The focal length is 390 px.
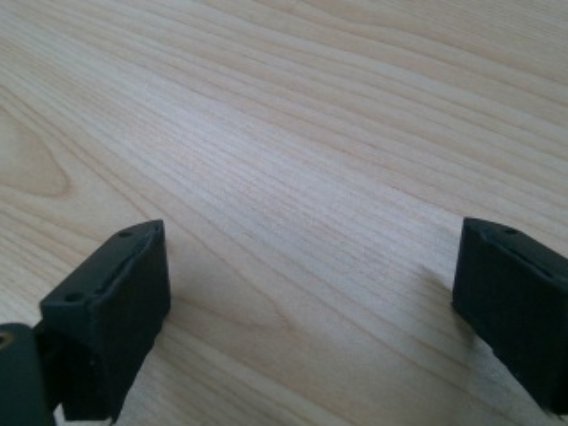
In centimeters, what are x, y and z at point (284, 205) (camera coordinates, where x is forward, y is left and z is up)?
(11.9, 0.0, 0.2)

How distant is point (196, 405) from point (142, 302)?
35 mm

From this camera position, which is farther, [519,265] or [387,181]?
[387,181]

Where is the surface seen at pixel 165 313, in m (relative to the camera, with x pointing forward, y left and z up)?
(0.100, 0.031, -0.026)

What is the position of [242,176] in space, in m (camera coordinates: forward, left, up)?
(0.124, 0.013, 0.012)

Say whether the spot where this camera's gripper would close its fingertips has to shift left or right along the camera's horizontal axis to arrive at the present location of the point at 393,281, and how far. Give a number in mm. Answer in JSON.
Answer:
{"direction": "right", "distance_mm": 23}

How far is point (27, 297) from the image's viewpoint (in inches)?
4.05

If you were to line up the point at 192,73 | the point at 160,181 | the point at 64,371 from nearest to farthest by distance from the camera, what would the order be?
the point at 64,371
the point at 160,181
the point at 192,73

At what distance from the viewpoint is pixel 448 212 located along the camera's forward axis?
0.390 feet

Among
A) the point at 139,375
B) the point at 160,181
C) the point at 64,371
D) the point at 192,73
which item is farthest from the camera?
the point at 192,73

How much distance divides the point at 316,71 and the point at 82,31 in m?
0.099

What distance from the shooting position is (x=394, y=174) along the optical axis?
12.5 cm

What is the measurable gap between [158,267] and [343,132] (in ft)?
0.263

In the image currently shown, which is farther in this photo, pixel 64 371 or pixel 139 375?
pixel 139 375

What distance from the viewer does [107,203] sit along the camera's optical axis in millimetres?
118

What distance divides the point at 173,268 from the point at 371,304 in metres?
0.056

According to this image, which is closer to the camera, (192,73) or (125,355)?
(125,355)

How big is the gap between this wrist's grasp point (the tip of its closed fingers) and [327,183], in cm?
2.0

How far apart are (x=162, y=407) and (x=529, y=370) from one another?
79mm

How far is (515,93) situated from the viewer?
0.474ft

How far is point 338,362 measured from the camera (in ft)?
0.319

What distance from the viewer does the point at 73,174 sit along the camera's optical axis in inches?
4.83

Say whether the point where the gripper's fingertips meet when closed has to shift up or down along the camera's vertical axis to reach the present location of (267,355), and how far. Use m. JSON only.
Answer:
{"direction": "down", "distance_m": 0.030}

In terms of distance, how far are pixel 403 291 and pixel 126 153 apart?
0.097 m

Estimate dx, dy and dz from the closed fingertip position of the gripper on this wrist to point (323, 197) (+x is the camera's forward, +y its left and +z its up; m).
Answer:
(0.008, -0.005, 0.011)

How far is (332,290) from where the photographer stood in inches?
4.18

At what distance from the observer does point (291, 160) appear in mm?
127
